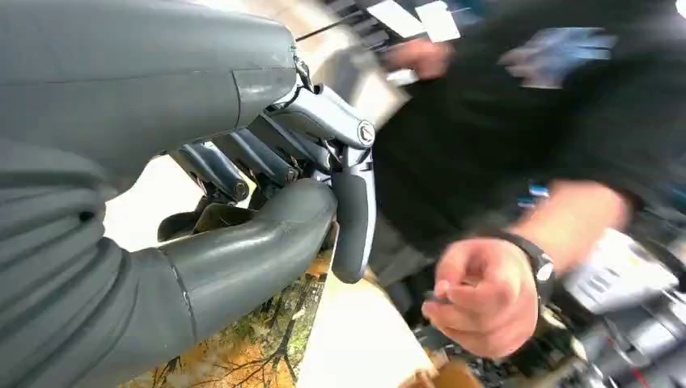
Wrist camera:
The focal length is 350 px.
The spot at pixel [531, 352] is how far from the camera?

Maybe 186.1 cm.

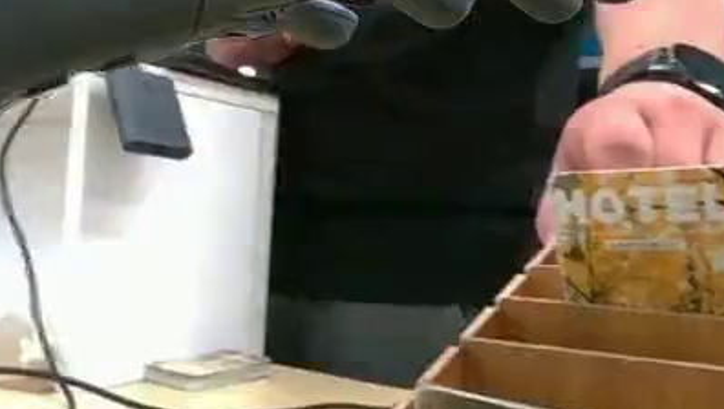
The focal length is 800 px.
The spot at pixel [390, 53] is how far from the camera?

Maybe 71.9 cm.

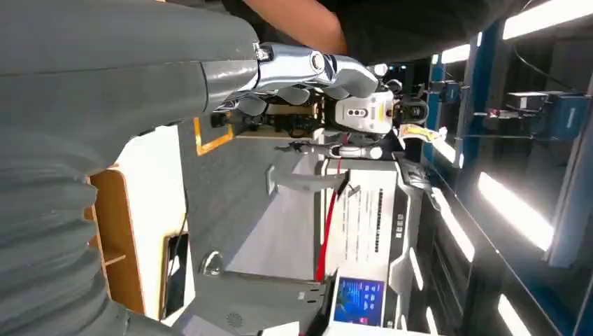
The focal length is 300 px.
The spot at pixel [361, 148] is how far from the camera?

Maybe 223.3 cm.

